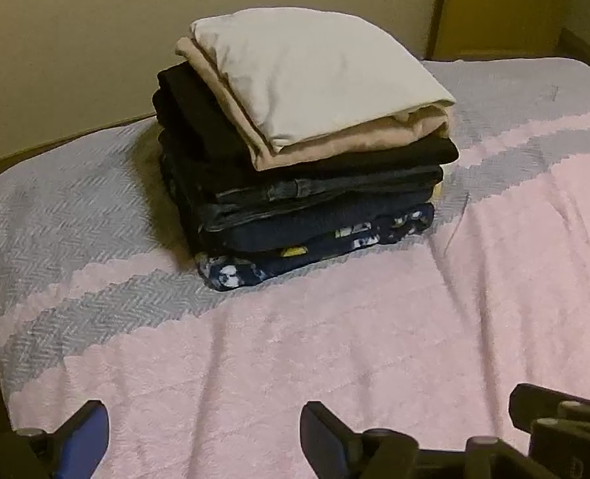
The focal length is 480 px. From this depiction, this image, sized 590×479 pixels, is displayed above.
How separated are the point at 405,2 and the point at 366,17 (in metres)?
0.18

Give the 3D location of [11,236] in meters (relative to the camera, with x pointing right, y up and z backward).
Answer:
(-0.339, 0.011, -0.506)

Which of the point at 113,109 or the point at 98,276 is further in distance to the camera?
the point at 113,109

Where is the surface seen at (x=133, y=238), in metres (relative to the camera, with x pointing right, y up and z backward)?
(-0.184, 0.003, -0.526)

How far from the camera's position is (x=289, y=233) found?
0.50 metres

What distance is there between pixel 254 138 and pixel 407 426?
1.015 ft

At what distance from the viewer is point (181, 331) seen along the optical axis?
0.47 m

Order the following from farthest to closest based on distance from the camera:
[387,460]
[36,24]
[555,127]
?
1. [36,24]
2. [555,127]
3. [387,460]

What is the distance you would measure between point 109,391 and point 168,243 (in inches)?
7.33

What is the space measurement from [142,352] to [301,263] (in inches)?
7.96

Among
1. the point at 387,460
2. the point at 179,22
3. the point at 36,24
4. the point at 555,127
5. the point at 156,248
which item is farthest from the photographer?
the point at 179,22

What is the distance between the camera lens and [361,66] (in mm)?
467

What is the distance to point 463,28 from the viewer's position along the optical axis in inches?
67.86

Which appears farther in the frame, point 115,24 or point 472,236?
point 115,24

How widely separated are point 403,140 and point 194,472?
14.97 inches

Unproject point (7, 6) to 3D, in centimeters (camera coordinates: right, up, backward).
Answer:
(-76.6, 68.7, -105.0)

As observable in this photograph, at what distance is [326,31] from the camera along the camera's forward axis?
1.617ft

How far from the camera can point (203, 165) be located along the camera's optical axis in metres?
0.44

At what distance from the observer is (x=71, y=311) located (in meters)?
0.46

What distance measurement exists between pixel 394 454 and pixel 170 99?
47.8 cm

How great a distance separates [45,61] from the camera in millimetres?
1239

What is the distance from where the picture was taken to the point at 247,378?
0.45m

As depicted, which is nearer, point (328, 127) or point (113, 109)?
point (328, 127)
